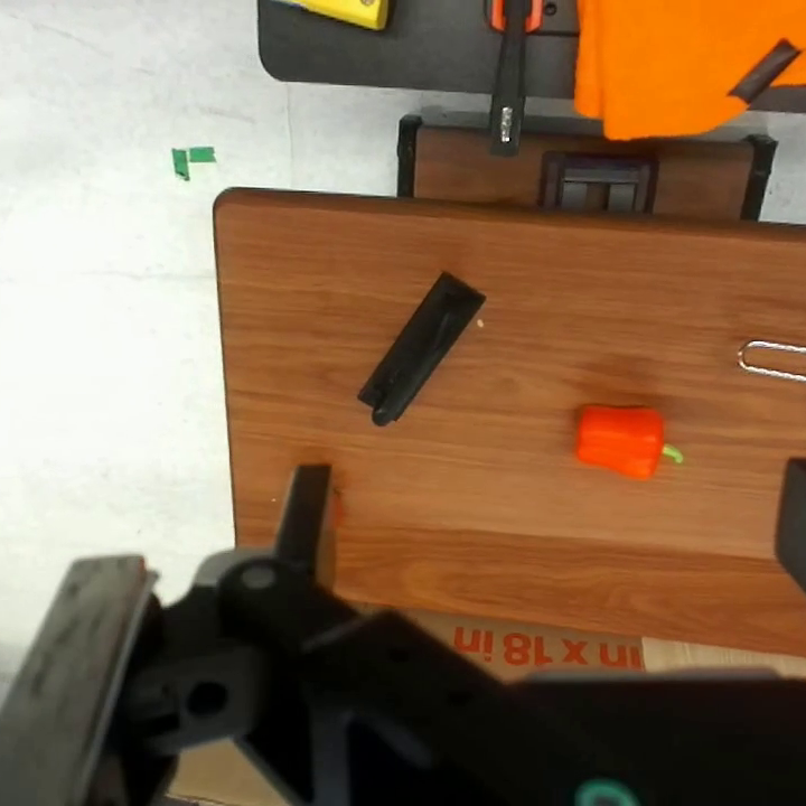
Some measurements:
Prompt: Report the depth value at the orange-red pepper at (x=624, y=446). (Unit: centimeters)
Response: 55.7

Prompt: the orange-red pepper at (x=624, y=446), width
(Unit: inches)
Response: 2.3

